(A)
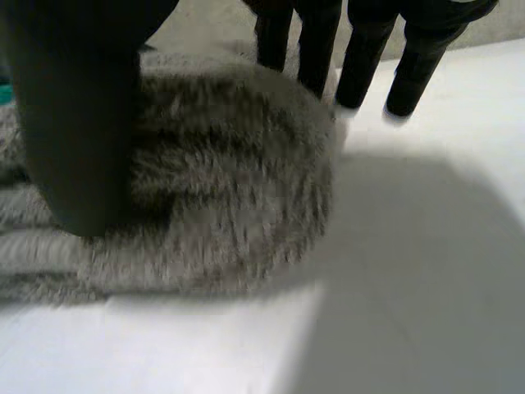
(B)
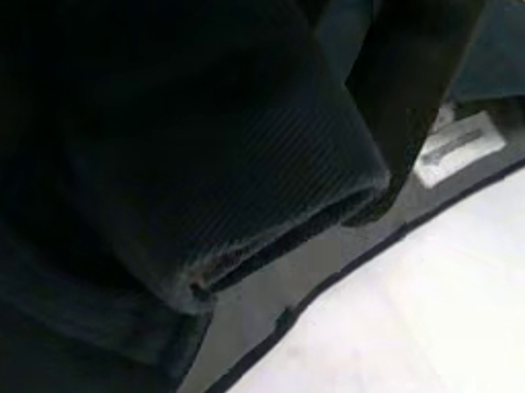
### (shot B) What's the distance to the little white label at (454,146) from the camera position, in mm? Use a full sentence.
The range from the camera to the little white label at (454,146) is 325 millimetres.

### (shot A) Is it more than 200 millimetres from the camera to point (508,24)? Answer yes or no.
Yes.

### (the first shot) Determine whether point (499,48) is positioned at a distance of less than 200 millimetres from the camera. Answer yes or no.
No.

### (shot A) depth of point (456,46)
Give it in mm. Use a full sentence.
The camera's distance to point (456,46) comes out to 516 millimetres.

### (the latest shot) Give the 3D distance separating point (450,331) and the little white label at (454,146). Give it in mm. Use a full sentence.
In the real scene, point (450,331) and the little white label at (454,146) are separated by 79 millimetres, point to point.

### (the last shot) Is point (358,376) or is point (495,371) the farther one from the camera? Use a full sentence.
In terms of distance to the camera, between point (358,376) and point (495,371) the larger belongs to point (495,371).

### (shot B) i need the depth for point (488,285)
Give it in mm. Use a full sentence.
Point (488,285) is at a depth of 305 millimetres.

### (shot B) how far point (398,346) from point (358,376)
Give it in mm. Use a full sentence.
The actual distance between point (398,346) and point (358,376) is close to 24 millimetres.

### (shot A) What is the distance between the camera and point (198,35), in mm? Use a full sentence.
Relative to the camera, point (198,35) sits at a depth of 680 millimetres.

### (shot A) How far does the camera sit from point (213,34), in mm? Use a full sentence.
Along the camera's viewing axis, point (213,34) is 667 millimetres out.

